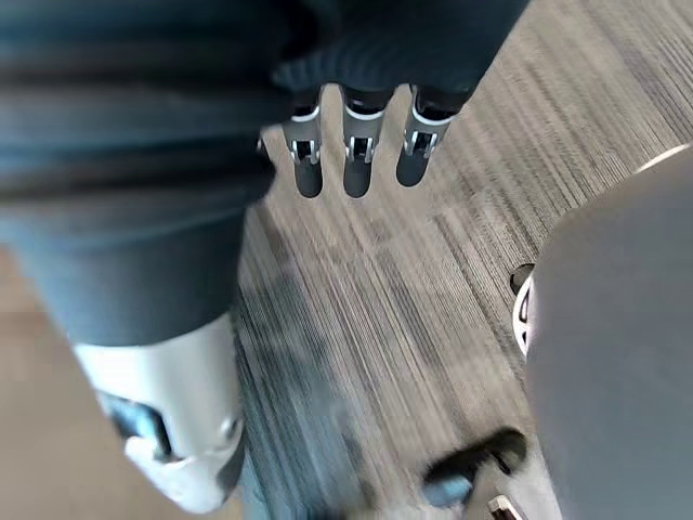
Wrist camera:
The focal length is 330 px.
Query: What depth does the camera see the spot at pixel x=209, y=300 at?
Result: approximately 7 centimeters
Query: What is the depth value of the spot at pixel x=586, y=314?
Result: approximately 15 centimeters
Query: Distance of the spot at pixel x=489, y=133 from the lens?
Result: approximately 56 centimeters
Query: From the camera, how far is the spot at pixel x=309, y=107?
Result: approximately 12 centimeters
